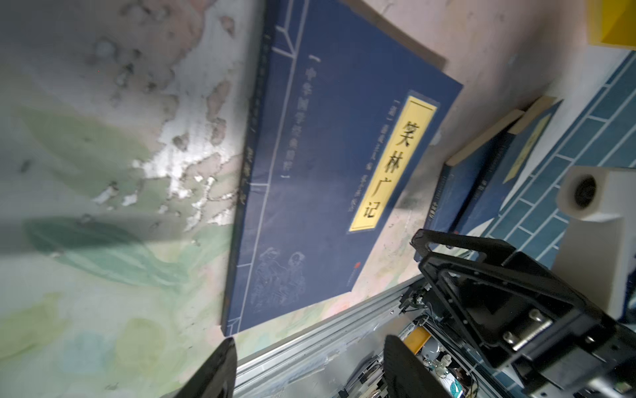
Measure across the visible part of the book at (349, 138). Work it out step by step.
Real size ≈ 19.0 cm
Edge pixels: (324, 299), (368, 20)
Size in pixels = √((368 − 324)² + (299 − 20)²) = 282 px
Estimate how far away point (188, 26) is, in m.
0.07
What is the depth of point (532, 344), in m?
0.13
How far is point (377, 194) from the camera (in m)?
0.16
